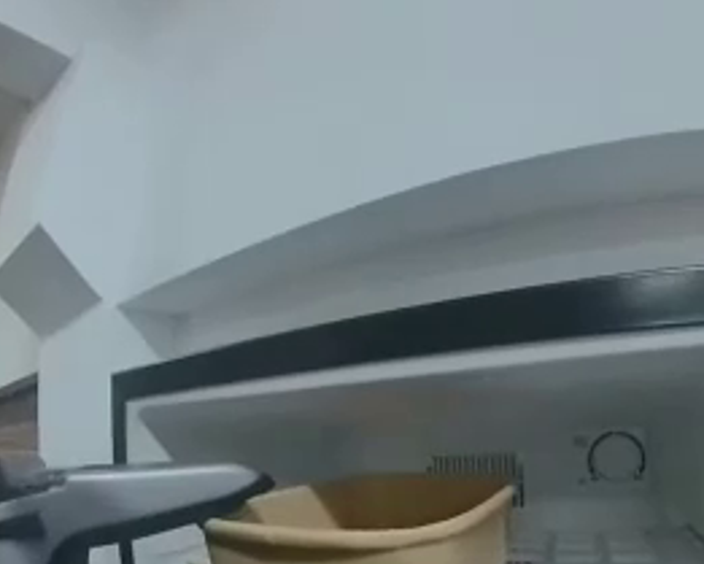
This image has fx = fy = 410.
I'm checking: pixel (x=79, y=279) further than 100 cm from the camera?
no
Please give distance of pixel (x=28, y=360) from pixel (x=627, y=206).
160.5 cm
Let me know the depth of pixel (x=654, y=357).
12.8 cm
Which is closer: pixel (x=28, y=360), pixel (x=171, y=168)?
pixel (x=171, y=168)
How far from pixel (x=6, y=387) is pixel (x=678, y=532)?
189.0 cm
